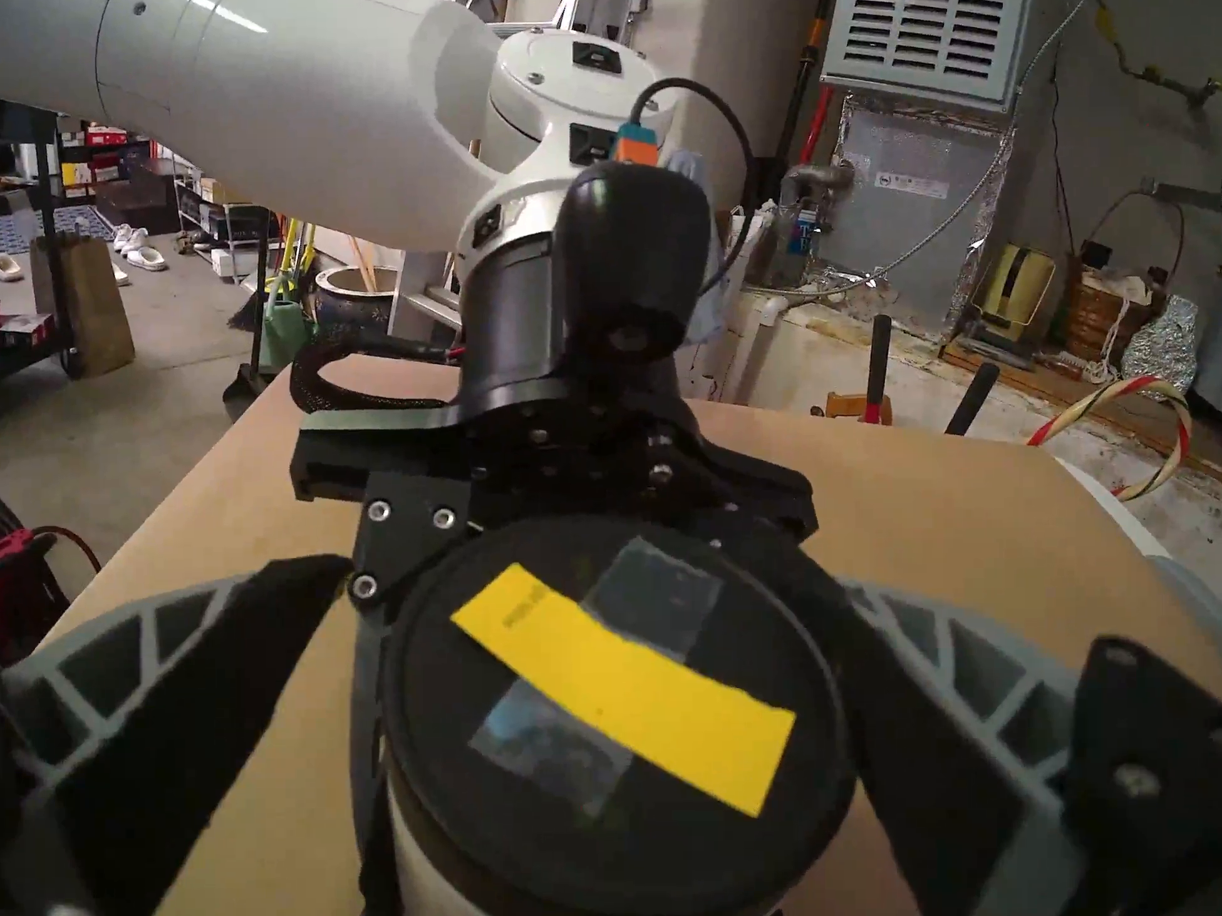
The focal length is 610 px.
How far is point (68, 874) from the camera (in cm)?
4.5
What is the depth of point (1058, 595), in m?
0.23
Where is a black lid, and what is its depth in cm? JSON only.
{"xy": [682, 898], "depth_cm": 6.1}
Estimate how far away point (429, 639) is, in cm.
8.7
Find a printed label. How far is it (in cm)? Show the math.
Location: (899, 182)
Edges: (875, 178), (949, 192)
Size in pixels = √((949 - 875)² + (192 - 178)²) = 75 px
Physical size ≈ 15.0 cm
Distance = focal length · physical size / size in pixels = 610 · 15.0 / 75 = 122.0 cm
